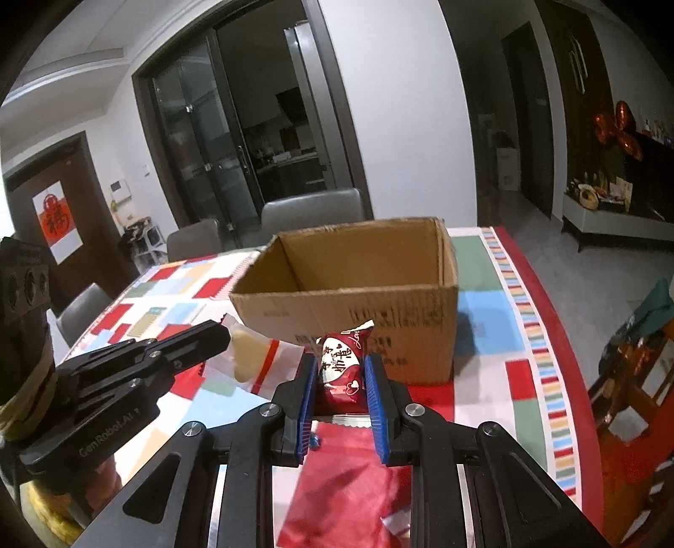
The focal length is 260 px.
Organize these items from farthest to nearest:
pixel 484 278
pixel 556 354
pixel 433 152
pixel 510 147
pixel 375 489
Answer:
pixel 510 147, pixel 433 152, pixel 484 278, pixel 556 354, pixel 375 489

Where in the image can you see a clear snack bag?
(253, 354)

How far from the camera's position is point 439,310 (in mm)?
207

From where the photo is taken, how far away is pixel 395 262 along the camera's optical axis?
352 millimetres

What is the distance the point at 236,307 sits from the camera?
26.6 centimetres

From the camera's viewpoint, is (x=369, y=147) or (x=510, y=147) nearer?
(x=369, y=147)

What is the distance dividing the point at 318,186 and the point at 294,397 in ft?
11.754

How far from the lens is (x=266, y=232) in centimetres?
82.9

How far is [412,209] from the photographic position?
1346 mm

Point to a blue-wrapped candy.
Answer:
(315,441)

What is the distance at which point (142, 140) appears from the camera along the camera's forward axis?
4.386 feet

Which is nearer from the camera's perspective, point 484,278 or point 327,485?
point 327,485

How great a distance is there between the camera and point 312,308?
0.783 feet

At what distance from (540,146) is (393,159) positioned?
209.2 centimetres

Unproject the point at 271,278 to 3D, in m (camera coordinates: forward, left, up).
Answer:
(0.348, 0.096, 0.016)

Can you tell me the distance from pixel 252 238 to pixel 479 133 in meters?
3.166

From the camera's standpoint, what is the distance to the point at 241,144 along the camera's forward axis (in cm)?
138.6

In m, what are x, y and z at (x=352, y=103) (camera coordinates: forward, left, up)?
(1.056, -0.059, 0.937)

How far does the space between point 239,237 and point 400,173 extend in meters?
1.291

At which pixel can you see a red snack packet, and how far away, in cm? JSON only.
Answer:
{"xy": [342, 366], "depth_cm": 11.5}
